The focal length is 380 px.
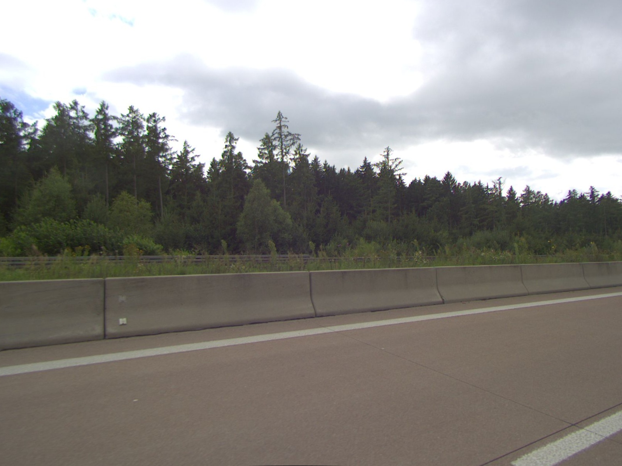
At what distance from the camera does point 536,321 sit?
7.12 m

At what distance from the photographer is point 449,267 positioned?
9479 mm

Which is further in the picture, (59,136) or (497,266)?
(59,136)

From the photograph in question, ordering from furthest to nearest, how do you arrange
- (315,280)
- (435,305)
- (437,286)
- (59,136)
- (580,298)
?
1. (59,136)
2. (580,298)
3. (437,286)
4. (435,305)
5. (315,280)

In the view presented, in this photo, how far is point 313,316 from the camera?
7.02 m

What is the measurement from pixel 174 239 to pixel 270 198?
476 inches

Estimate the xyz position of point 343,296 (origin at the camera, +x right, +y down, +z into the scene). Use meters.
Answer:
(0.64, 1.22, 7.62)

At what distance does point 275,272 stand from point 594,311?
669 cm

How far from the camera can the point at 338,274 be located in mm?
7698

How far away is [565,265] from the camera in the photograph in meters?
12.4

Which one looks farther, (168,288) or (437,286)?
(437,286)

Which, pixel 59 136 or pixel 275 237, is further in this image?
pixel 59 136

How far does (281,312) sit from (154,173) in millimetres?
73251

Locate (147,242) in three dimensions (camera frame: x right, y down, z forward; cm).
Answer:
(-1124, 64, 2592)

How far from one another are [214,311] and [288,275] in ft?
5.06

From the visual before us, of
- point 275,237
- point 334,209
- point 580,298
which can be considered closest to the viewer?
point 580,298

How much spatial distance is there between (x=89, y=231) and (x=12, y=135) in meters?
65.5

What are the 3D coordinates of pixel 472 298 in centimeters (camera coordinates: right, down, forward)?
(393, 154, 944)

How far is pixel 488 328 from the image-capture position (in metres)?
6.34

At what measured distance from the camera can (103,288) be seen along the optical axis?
5.45m

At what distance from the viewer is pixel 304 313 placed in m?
6.96

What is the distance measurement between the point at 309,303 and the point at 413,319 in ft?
6.18

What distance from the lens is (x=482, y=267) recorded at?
1019 cm
